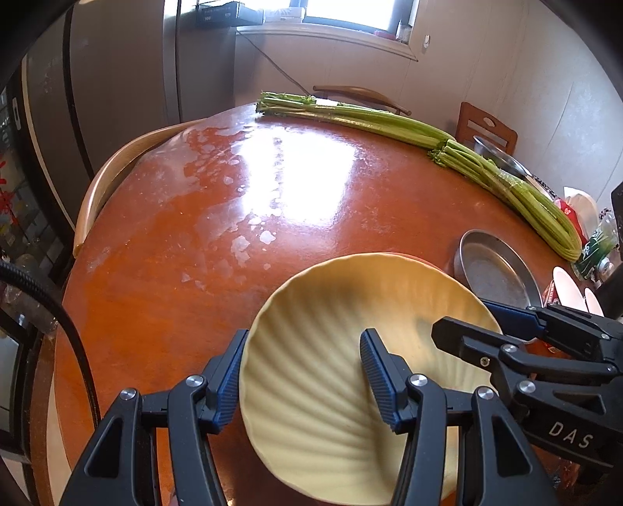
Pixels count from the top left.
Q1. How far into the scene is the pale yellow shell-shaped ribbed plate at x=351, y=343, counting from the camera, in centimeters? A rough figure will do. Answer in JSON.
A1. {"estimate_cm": 13}

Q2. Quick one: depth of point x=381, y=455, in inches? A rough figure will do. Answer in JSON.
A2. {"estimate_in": 4}

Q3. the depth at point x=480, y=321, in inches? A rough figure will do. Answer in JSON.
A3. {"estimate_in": 5}

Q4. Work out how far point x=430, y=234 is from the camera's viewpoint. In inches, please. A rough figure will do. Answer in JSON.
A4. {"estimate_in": 9}

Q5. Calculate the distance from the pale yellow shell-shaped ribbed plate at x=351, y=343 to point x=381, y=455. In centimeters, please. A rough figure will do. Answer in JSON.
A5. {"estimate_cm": 7}

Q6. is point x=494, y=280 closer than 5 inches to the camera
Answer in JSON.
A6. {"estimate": false}

